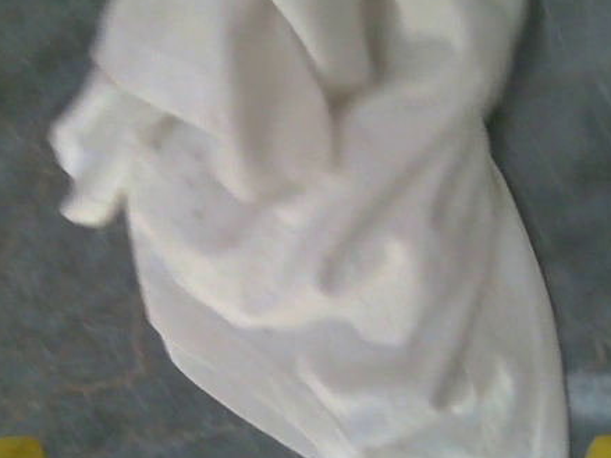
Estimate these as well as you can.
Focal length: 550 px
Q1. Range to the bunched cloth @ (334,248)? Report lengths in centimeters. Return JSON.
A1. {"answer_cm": 18.1}

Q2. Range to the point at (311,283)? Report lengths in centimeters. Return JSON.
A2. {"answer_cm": 19.1}

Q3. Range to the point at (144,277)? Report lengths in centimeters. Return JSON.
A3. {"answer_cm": 25.9}

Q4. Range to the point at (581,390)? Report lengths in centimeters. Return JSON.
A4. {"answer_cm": 18.4}

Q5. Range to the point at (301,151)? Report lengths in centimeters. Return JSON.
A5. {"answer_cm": 16.7}

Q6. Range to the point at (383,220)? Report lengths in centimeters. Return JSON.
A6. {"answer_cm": 17.2}

